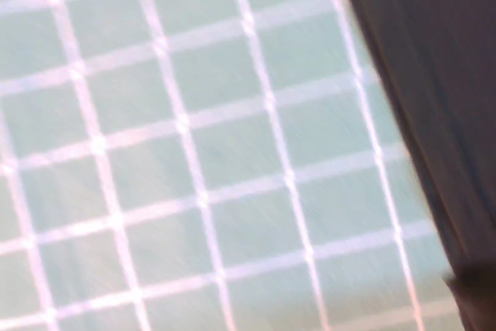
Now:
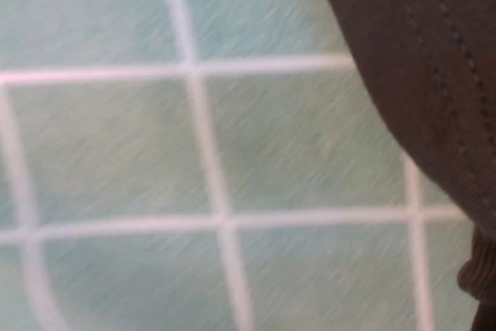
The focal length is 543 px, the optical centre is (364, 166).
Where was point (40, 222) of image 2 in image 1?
[232, 266]
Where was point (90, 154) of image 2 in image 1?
[256, 228]
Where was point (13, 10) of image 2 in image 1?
[223, 169]
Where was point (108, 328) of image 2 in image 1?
[265, 320]
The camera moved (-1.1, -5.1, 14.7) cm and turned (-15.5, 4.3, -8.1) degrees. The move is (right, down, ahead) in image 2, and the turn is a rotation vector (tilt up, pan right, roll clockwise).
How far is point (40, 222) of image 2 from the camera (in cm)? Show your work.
Same point in image 1: (232, 266)
Lens distortion: small
Corrected for the turn = (232, 266) rotated by (15.5, -4.3, 8.1) degrees = (187, 96)
Parallax in x = 187 − 40 = 147 px
Pixels from centre = 187 − 364 = -177 px
Depth = (focal length × move right − pixels from centre × move ahead) / parallax = (543 × (-1.1) − (-177) × 14.7) / 147 = (-597.3 − (-2601.9)) / 147 = 2004.6 / 147 = 13.6 cm
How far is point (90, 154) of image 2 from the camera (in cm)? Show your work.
Same point in image 1: (256, 228)
Lens distortion: small
Corrected for the turn = (256, 228) rotated by (15.5, -4.3, 8.1) degrees = (214, 61)
Parallax in x = 214 − 90 = 124 px
Pixels from centre = 214 − 364 = -150 px
Depth = (focal length × move right − pixels from centre × move ahead) / parallax = (543 × (-1.1) − (-150) × 14.7) / 124 = (-597.3 − (-2205)) / 124 = 1607.7 / 124 = 13.0 cm
